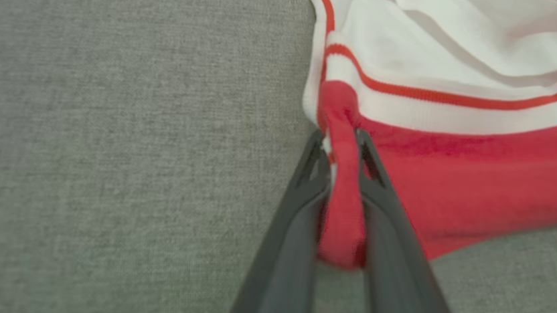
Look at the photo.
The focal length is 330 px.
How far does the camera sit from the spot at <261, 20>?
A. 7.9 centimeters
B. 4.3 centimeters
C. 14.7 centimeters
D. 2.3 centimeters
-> C
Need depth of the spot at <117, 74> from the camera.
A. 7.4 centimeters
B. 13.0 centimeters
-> B
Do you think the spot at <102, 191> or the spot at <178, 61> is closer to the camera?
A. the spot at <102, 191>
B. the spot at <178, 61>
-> A
